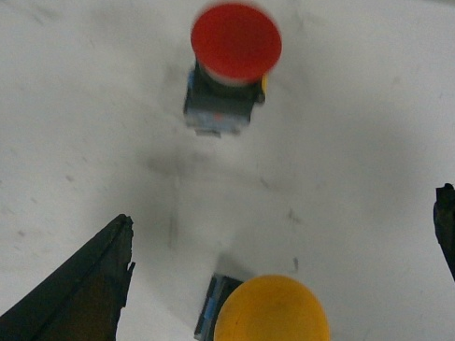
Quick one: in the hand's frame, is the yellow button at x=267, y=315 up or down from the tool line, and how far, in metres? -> Should be 0.039 m down.
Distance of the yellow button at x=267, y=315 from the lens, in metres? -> The camera is 0.117 m from the yellow button at x=267, y=315.
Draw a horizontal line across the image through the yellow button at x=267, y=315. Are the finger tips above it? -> Yes.
